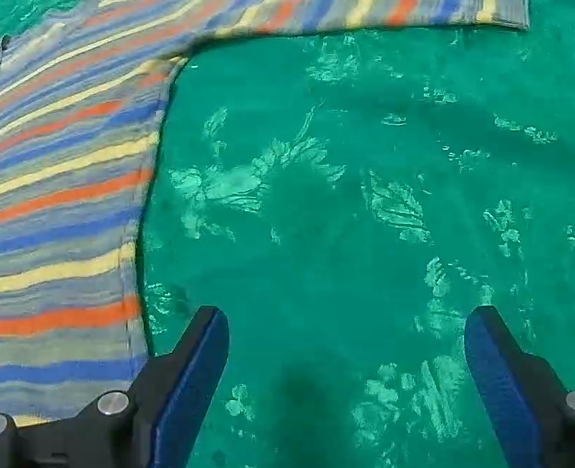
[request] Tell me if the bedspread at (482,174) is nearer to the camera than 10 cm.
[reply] no
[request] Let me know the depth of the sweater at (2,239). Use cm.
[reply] The camera is 22.9 cm from the sweater at (2,239).
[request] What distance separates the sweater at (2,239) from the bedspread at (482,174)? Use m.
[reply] Around 0.266 m.
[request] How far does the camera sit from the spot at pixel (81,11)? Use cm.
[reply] Somewhere near 39.8 cm.
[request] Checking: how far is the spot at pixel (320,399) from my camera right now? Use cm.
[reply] That's 14.9 cm.
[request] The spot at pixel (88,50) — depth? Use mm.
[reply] It's about 341 mm away.
